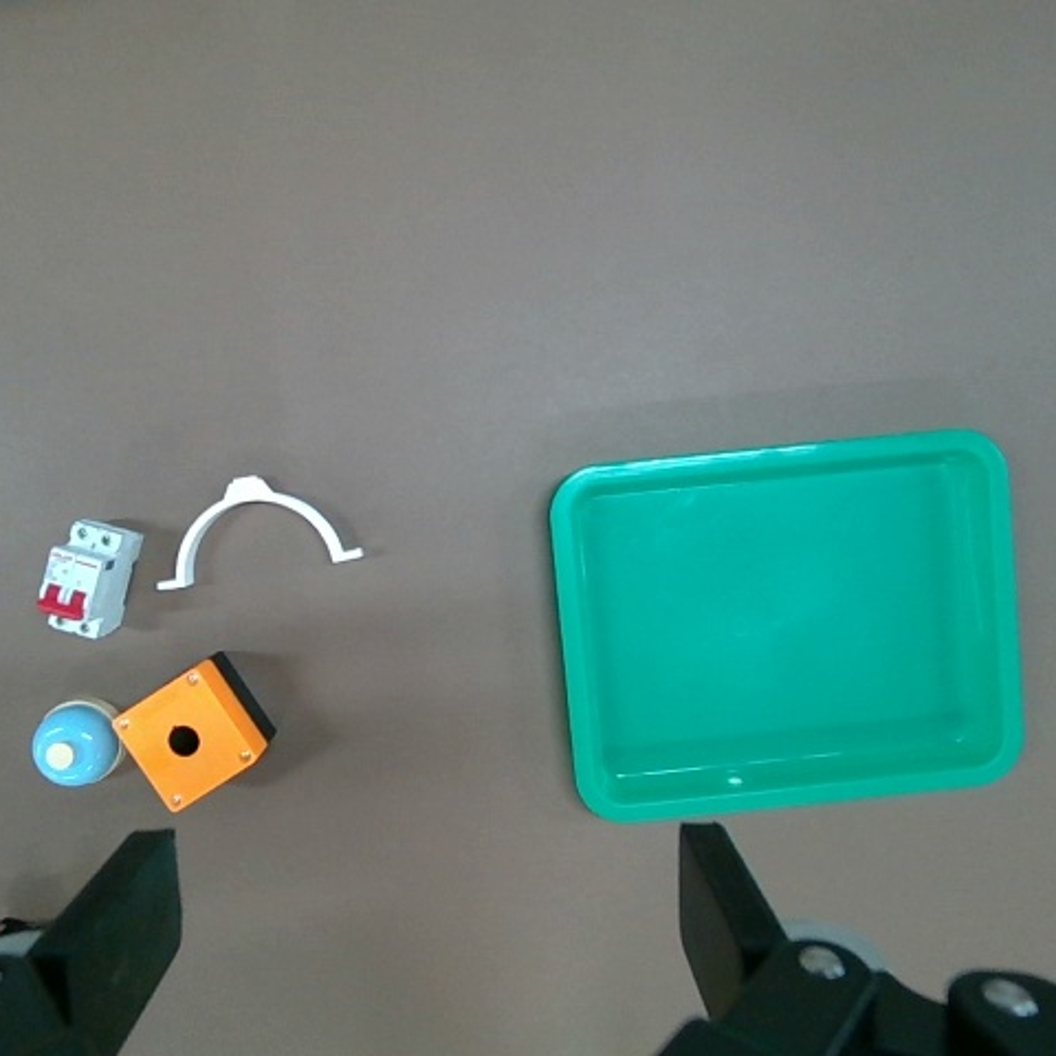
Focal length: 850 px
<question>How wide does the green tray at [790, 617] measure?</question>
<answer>332 mm</answer>
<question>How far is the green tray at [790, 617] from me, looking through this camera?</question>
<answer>639 mm</answer>
